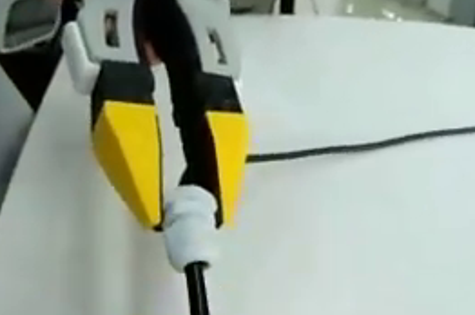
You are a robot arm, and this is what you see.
[INFO] breadth of the gland: 1.9 centimetres
[INFO] the gland camera distance: 13.4 centimetres
